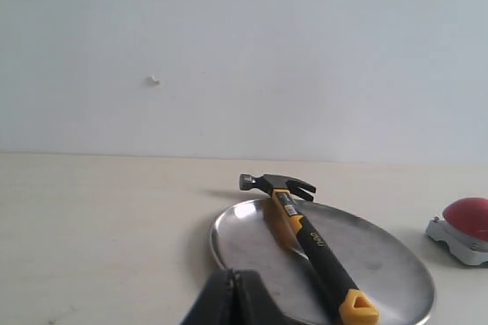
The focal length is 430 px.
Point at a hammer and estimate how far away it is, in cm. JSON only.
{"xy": [358, 314], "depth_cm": 39.3}
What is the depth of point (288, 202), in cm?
56.7
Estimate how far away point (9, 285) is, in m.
0.40
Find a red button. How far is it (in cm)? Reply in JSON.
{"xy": [477, 217], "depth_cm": 56.2}
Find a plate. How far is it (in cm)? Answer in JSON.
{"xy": [382, 265], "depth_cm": 52.3}
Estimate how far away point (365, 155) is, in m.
0.85
